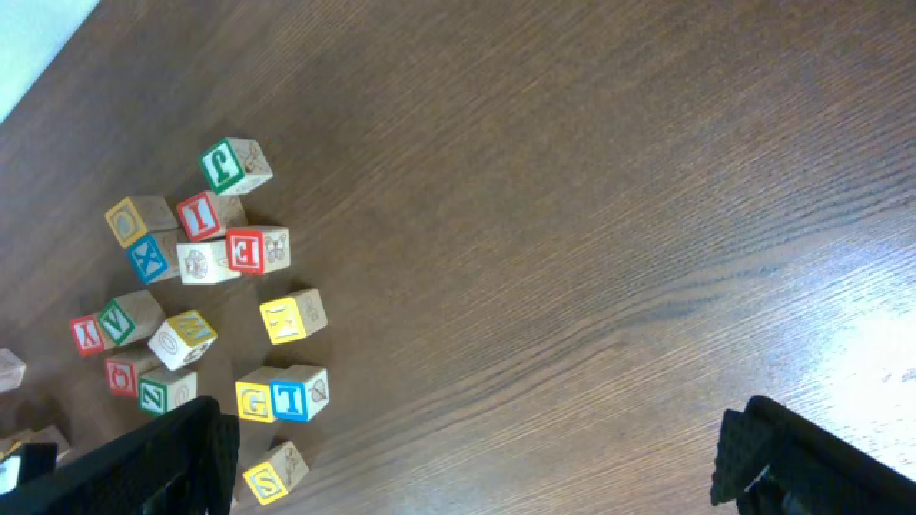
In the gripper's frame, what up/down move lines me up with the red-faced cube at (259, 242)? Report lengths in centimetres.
It's 5.3 centimetres down.

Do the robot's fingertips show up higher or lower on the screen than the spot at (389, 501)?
In the frame, the robot's fingertips appear higher than the spot at (389, 501).

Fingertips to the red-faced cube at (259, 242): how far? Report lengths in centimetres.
About 26.7 centimetres.

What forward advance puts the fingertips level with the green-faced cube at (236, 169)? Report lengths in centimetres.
About 23.8 centimetres.

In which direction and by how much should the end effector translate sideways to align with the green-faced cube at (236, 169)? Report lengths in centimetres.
Roughly 14.9 centimetres to the left.

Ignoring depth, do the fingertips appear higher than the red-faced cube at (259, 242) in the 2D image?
No.

